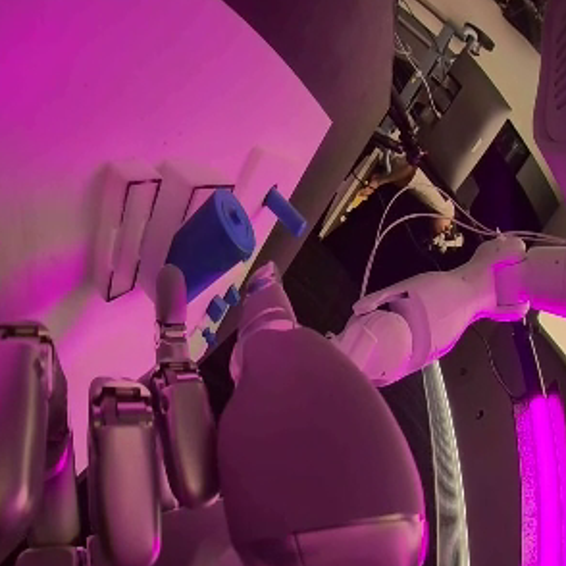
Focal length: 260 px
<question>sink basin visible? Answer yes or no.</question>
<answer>no</answer>
<question>Need depth of pixel 430,320 from the camera. (in cm)</question>
<answer>36.8 centimeters, roughly.</answer>
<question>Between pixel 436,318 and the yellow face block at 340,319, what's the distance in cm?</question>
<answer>The camera can't see the yellow face block from here.</answer>
<question>Find a blue block. Give the pixel, then the depth in cm.</question>
<answer>210,241, 11.6 centimeters</answer>
